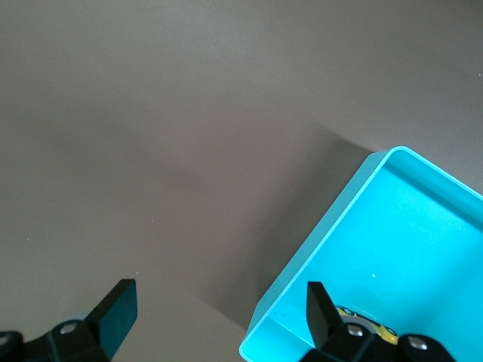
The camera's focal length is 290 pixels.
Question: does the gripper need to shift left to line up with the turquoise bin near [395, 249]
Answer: no

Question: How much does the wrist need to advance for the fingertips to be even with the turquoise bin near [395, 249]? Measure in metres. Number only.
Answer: 0.245

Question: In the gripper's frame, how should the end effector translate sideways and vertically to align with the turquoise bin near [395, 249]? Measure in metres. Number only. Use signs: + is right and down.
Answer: 0.231, 0.066

